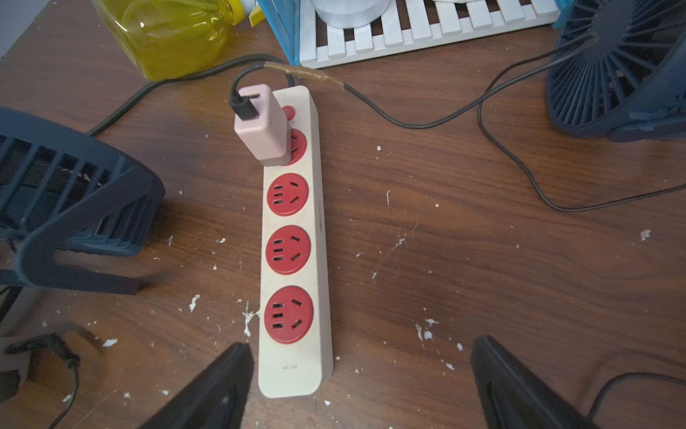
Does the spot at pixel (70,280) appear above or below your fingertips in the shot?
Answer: above
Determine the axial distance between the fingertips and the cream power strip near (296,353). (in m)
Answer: 0.041 m
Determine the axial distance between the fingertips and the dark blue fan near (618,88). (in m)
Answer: 0.111 m
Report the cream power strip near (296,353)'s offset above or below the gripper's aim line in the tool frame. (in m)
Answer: down by 0.059 m
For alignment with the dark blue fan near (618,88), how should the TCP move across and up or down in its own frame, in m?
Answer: right by 0.168 m / up by 0.088 m
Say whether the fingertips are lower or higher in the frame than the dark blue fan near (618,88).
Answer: lower
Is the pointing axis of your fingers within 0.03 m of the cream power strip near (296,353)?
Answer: no
